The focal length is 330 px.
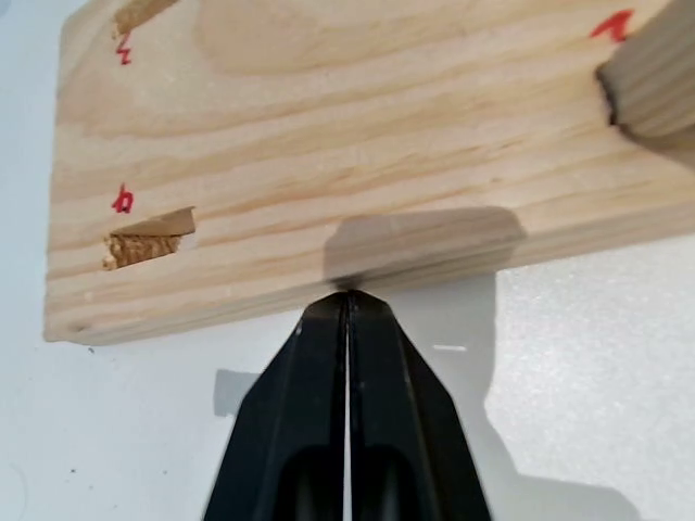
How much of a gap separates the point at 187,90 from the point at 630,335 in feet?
0.516

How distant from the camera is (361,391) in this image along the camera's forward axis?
0.061 meters

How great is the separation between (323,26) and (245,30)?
0.095 feet

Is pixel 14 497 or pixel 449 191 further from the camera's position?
pixel 14 497

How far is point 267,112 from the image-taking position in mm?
102

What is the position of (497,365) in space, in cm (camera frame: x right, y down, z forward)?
(4.4, 2.5, 9.7)

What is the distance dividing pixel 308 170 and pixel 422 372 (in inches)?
2.48

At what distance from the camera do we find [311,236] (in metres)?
0.091

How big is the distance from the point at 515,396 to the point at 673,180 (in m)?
0.064

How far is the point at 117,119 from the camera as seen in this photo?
0.413ft

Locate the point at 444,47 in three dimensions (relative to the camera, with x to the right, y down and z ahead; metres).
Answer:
(0.026, -0.061, 0.087)

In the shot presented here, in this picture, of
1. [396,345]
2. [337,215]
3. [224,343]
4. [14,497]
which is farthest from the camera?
[14,497]

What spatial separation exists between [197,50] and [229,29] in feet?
0.047

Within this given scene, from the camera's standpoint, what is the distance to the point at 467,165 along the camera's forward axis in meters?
0.080

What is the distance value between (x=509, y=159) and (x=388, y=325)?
49 millimetres

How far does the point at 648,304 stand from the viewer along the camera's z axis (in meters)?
0.087

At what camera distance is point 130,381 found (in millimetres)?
132

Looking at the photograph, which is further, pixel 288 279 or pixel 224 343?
pixel 224 343

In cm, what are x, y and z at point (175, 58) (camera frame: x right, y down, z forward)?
(-6.2, -8.1, 12.0)

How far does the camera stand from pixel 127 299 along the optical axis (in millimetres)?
112

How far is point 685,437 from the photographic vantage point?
0.081 meters

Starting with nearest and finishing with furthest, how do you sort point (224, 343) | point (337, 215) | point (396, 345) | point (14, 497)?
1. point (396, 345)
2. point (337, 215)
3. point (224, 343)
4. point (14, 497)
